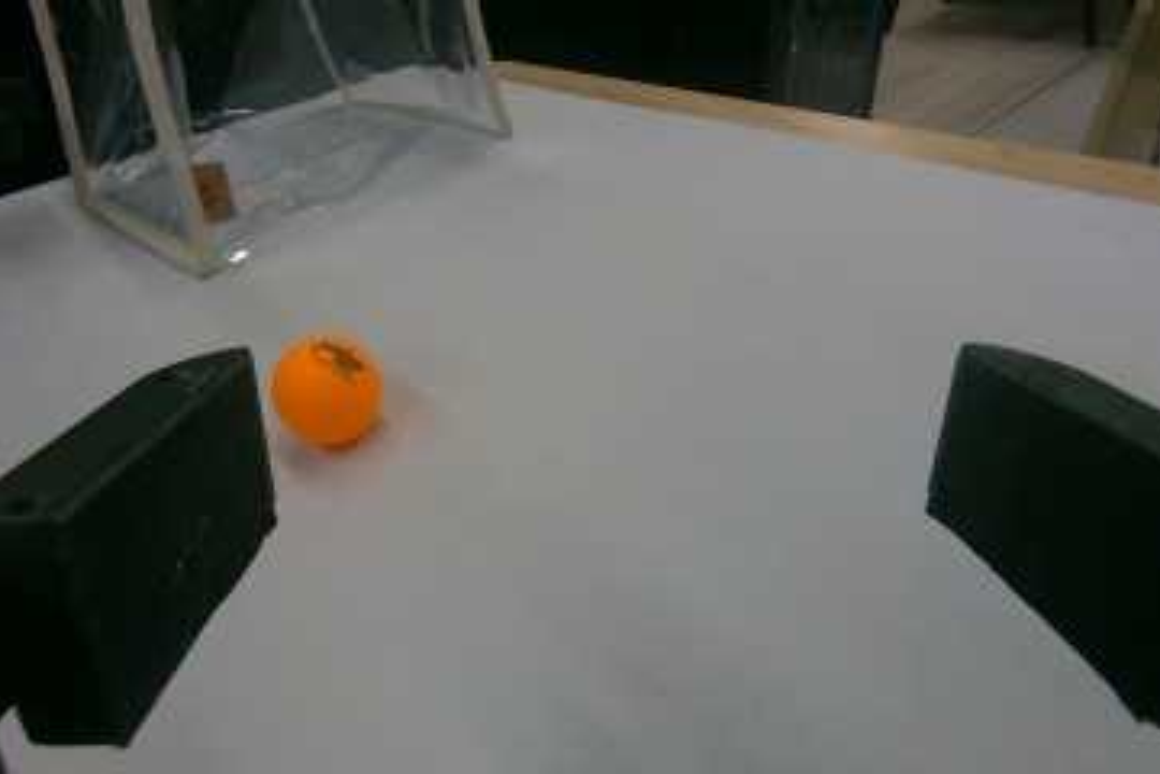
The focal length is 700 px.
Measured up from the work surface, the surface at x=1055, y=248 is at 0.000m.
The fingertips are 0.099m off the work surface.
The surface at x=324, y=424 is 0.020m above the work surface.
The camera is 0.175m above the work surface.
